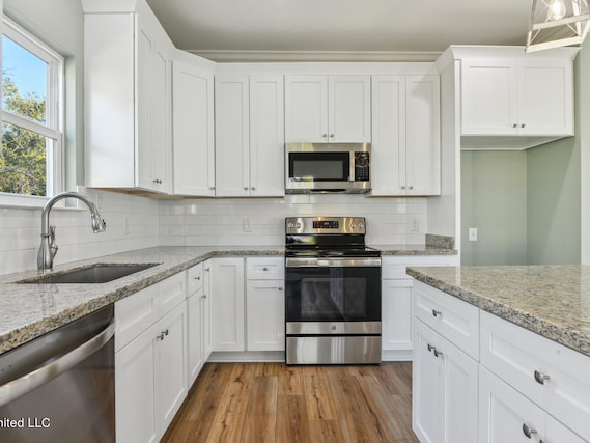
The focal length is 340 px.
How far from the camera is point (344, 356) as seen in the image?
2586 mm

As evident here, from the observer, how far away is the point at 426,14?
8.37 ft

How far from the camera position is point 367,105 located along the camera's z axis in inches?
113

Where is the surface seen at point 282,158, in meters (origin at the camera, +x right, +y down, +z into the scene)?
(-0.11, -0.53, 2.87)

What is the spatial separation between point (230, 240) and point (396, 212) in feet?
5.16

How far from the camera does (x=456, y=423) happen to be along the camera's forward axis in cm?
122

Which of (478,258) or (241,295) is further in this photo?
(478,258)

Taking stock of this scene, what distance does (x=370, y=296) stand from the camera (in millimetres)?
2580

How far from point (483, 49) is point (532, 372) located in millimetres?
2543

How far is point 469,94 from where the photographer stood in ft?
8.59

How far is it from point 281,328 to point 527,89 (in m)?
2.62

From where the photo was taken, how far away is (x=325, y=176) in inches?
111

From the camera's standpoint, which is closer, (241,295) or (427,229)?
(241,295)

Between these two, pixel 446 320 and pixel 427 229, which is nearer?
pixel 446 320

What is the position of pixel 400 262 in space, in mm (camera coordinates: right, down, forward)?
(826, 325, 2683)

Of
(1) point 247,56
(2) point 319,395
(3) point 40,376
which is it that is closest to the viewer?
(3) point 40,376

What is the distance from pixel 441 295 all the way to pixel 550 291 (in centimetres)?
35

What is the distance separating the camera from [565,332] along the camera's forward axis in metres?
0.72

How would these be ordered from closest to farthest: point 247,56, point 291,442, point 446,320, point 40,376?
point 40,376 → point 446,320 → point 291,442 → point 247,56

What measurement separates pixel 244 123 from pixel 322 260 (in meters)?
1.31

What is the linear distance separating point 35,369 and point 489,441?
1.25 m

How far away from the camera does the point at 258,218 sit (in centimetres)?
316

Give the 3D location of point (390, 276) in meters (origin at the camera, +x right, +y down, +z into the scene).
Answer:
(0.74, 0.43, 2.68)
